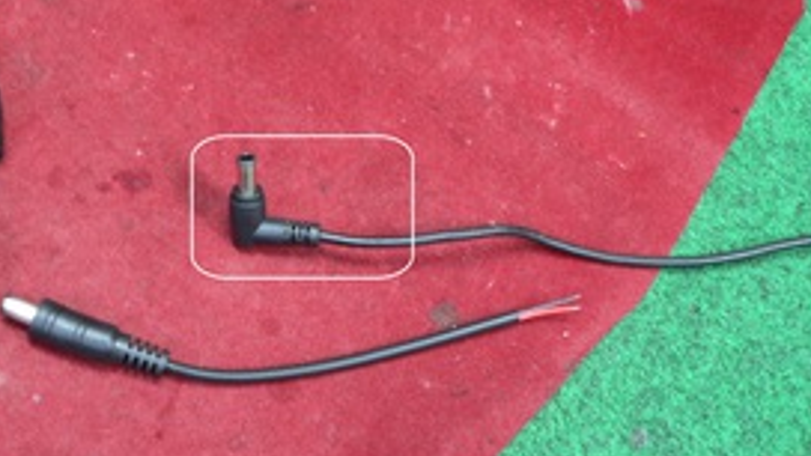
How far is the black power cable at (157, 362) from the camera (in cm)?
33.1
